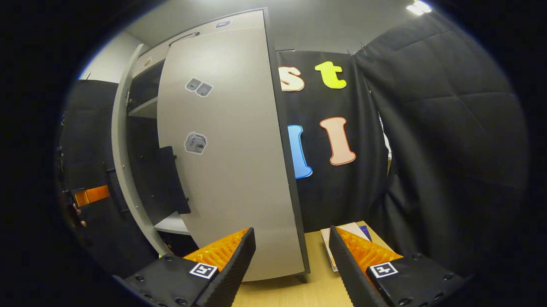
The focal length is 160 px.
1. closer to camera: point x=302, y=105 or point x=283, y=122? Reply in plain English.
Point x=283, y=122 is nearer the lens.
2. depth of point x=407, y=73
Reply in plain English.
Roughly 48.4 cm from the viewpoint.
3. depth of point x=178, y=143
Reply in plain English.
27.1 cm, roughly.
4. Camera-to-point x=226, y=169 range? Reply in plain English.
It's about 29.1 cm away.
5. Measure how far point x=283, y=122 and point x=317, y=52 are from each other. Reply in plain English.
They're about 110.5 cm apart.
